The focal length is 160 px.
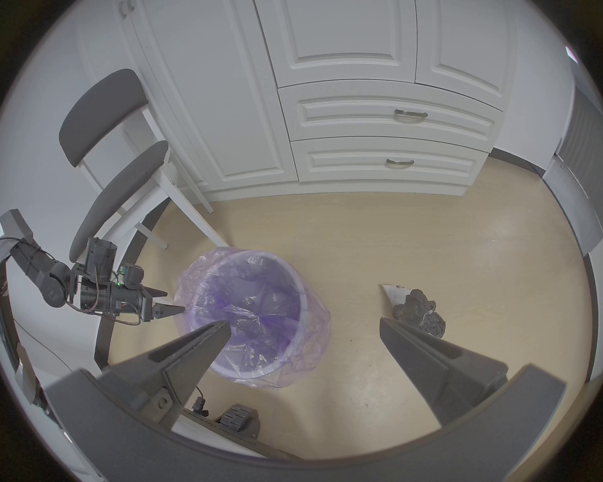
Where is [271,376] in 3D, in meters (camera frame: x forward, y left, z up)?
(0.198, 0.045, -0.201)

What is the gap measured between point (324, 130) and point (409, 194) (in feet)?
1.519

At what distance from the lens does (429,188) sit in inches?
23.20

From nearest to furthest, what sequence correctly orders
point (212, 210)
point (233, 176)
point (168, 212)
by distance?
point (233, 176) → point (212, 210) → point (168, 212)

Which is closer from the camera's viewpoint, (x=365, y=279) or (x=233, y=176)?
(x=365, y=279)

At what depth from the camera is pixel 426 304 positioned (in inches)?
10.90

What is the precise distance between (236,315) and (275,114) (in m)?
0.575

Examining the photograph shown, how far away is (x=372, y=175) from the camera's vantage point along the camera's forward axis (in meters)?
0.587

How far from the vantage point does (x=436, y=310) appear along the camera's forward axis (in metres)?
0.382

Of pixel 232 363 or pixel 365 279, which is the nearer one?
pixel 232 363

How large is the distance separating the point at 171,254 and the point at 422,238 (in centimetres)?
112.7

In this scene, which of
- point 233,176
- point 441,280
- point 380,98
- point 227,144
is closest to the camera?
point 380,98

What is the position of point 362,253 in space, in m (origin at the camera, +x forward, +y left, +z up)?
(0.531, -0.208, -0.041)

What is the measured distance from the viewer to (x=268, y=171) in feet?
2.086

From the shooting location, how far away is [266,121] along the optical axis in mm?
455

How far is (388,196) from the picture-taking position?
647 millimetres

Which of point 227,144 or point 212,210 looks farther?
point 212,210

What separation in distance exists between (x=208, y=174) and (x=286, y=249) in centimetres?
51.4

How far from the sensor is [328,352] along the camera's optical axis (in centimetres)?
39.2

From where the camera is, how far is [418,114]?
0.348 meters

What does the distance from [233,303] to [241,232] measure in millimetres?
412

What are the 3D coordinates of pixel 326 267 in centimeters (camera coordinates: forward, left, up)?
(52.9, -8.2, -8.6)

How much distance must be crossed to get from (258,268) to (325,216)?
409mm
